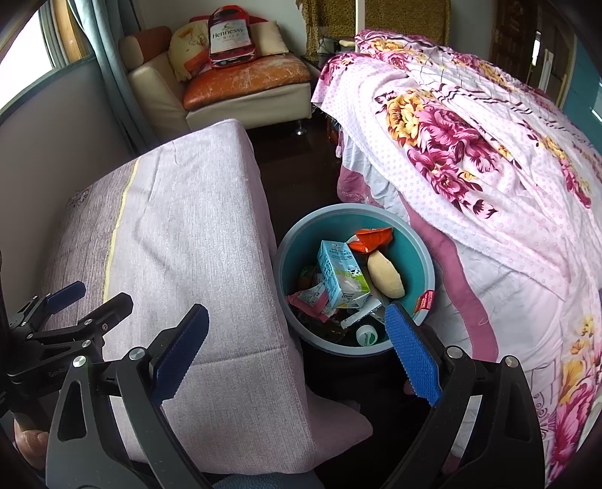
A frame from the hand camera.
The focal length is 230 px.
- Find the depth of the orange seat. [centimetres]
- 89.5 centimeters
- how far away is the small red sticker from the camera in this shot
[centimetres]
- 27.4 centimeters
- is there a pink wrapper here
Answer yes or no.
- Yes
